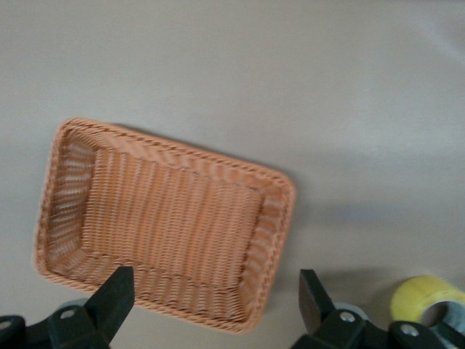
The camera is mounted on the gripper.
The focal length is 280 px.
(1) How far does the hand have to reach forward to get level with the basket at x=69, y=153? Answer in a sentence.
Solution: The basket at x=69, y=153 is 24.8 cm ahead.
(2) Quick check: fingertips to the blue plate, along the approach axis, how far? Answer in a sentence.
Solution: I can't tell, because I don't see any blue plate.
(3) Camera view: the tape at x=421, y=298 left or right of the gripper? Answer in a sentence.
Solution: It's right for the tape at x=421, y=298.
